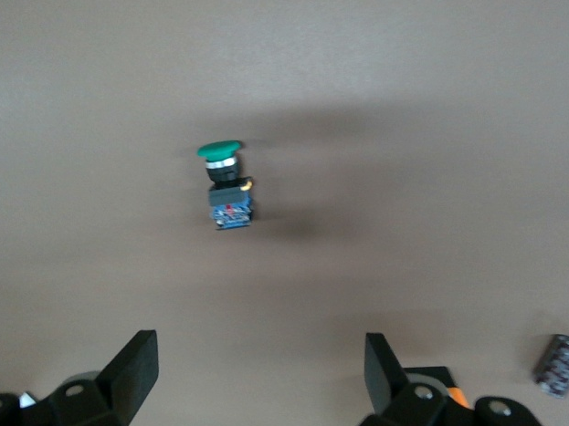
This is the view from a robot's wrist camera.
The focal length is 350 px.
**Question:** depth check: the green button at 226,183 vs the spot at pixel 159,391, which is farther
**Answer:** The spot at pixel 159,391

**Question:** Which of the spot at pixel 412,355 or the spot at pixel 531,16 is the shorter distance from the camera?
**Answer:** The spot at pixel 531,16

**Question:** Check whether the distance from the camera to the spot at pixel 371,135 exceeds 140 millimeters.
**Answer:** Yes

